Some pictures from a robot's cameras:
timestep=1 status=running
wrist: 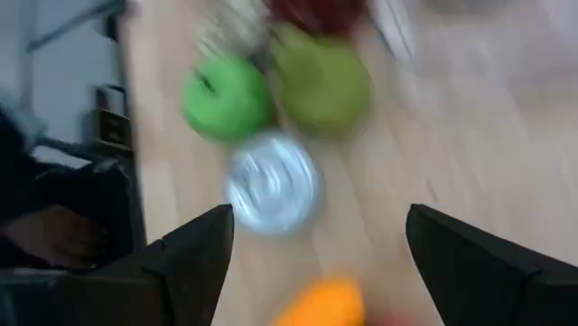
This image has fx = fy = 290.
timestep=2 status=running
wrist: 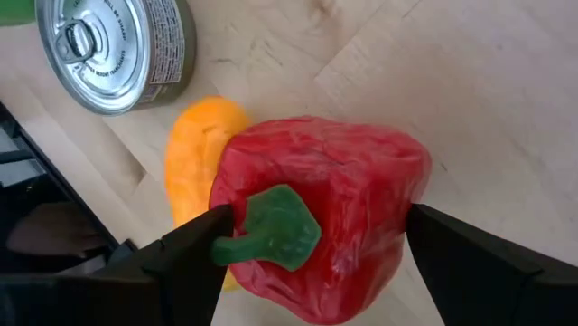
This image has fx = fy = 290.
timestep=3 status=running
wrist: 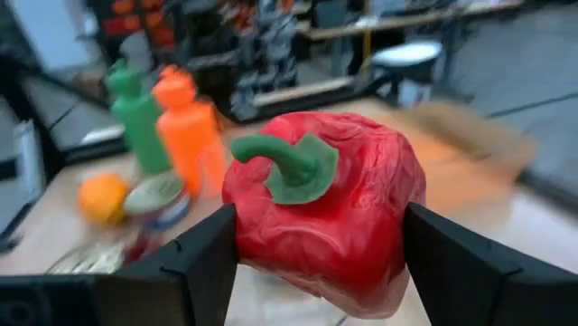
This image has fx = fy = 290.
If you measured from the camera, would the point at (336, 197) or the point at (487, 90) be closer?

point at (336, 197)

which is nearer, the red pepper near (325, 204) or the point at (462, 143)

red pepper near (325, 204)

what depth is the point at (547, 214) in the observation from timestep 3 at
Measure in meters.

0.354

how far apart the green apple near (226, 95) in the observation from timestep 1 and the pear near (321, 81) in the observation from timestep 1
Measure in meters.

0.082

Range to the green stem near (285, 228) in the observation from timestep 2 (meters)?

0.087

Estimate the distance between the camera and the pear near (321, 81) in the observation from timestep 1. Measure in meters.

0.217

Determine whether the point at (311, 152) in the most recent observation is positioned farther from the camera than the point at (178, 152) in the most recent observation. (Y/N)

N.

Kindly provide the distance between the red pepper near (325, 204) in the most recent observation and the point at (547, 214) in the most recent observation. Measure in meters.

0.406

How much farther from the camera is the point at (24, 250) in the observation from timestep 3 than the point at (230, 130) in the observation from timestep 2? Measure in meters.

0.269

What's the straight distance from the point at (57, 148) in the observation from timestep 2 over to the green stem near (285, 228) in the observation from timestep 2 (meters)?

0.244

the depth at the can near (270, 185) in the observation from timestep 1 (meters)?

0.251

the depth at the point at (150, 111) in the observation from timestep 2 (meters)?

0.190

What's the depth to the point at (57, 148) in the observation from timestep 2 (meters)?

0.237

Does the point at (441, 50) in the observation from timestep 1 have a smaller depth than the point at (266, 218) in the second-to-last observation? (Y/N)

N.

